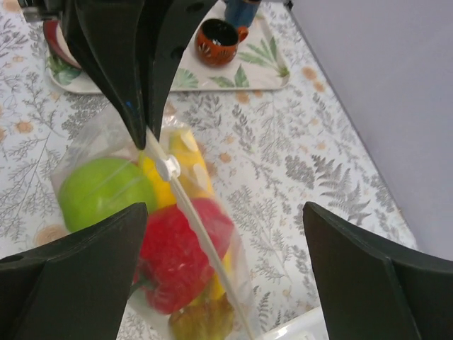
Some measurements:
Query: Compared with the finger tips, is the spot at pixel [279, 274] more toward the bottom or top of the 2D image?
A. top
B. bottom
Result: B.
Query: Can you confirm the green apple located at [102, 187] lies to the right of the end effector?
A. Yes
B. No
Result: B.
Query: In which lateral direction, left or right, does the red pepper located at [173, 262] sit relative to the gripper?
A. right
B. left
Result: B.
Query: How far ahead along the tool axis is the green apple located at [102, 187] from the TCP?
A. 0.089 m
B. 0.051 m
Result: B.
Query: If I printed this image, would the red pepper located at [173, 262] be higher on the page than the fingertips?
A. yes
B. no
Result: B.
